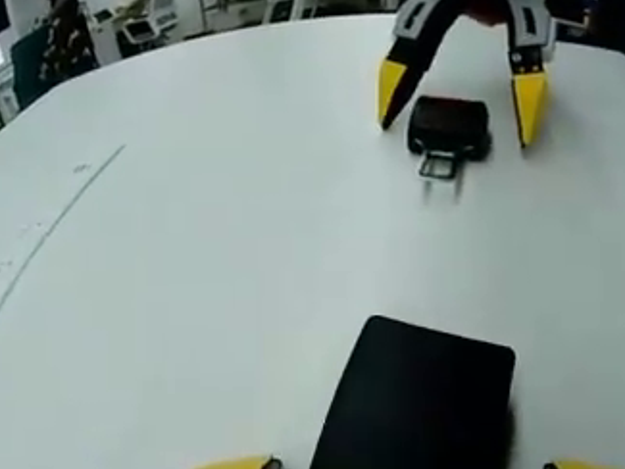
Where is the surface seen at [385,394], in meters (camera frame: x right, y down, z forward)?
(0.020, 0.045, 0.107)

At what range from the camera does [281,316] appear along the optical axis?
0.17 meters

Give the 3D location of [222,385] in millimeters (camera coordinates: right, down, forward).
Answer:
(-38, 59, 153)

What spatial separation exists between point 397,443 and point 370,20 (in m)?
0.65

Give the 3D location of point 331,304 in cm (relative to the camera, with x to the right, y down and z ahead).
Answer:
(0.8, 3.0, 17.4)

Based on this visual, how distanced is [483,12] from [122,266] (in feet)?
1.02

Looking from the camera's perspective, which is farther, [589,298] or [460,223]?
[460,223]

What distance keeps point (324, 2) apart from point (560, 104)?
2171 mm

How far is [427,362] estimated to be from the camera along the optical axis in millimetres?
112

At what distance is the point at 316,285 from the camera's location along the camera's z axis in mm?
184

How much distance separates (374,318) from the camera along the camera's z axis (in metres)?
0.13

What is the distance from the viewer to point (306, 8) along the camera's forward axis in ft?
6.55

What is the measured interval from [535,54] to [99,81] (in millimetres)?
746

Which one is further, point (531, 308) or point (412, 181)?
point (412, 181)

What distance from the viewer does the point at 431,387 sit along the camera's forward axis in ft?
0.35

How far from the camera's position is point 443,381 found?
4.17 inches

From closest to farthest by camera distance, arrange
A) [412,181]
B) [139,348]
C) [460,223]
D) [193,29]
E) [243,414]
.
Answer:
[243,414]
[139,348]
[460,223]
[412,181]
[193,29]

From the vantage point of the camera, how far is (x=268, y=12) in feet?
7.36

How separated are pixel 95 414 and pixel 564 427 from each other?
192 millimetres

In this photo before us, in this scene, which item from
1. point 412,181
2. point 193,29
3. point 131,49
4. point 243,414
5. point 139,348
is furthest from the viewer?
point 193,29

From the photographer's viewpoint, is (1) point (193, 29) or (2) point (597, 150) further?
(1) point (193, 29)

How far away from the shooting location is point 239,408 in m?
0.14

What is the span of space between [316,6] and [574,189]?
224.9cm
